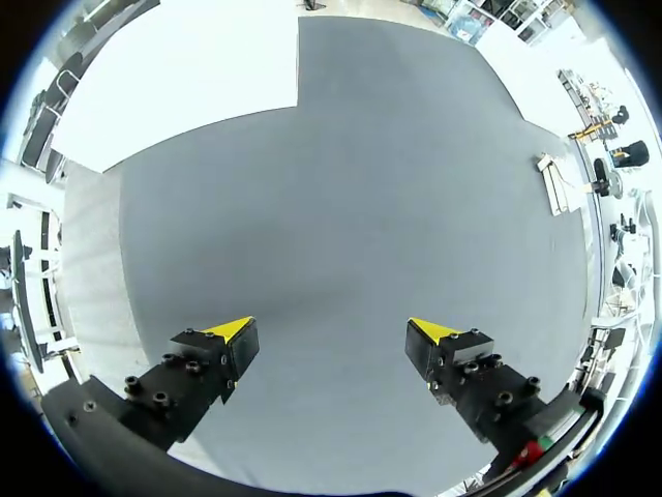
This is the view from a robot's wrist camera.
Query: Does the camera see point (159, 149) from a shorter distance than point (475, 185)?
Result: Yes.
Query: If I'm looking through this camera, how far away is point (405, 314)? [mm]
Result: 258 mm.
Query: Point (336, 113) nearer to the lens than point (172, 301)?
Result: No.
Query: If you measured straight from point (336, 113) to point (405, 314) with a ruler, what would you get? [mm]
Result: 286 mm.
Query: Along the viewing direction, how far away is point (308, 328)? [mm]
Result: 242 mm.
